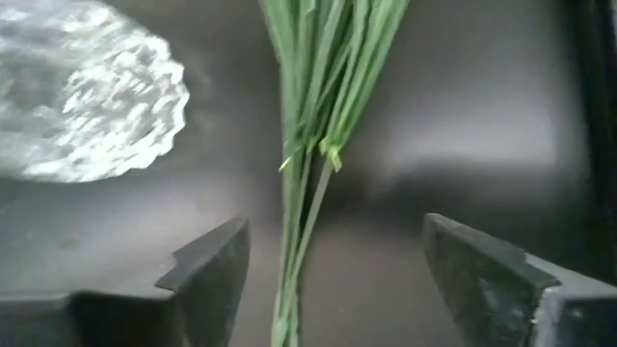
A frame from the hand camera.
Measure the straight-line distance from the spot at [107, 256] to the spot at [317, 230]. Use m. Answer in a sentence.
The distance separating the spot at [107, 256] and the spot at [317, 230] is roughly 0.110 m.
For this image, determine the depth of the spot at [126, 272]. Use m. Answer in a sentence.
The distance from the camera to the spot at [126, 272] is 0.156 m.
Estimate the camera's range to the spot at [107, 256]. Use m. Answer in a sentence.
The camera's distance to the spot at [107, 256] comes out to 0.157 m.
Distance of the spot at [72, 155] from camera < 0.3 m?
yes
